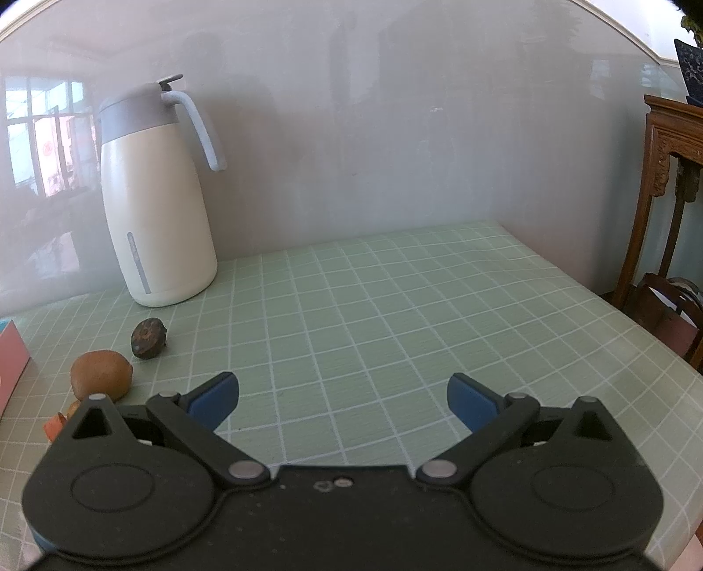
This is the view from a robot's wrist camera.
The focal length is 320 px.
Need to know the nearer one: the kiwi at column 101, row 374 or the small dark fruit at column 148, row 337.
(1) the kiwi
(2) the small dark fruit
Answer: 1
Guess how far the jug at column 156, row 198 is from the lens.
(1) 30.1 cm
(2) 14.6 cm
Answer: 1
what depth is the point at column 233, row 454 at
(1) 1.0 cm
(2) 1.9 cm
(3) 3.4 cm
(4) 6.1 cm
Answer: 4
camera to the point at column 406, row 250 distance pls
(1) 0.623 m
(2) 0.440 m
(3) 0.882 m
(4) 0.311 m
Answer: 2
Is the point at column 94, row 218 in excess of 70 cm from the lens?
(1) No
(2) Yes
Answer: 1
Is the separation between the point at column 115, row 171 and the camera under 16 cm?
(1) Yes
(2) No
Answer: 2
